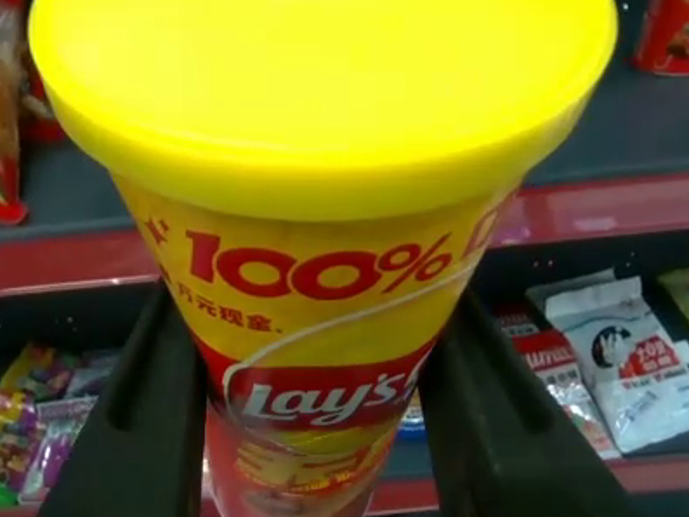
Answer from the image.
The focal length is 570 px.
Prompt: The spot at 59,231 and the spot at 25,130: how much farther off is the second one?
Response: 5.2 inches

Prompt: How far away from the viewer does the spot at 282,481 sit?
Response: 4.3 inches

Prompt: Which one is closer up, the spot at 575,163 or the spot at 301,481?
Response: the spot at 301,481

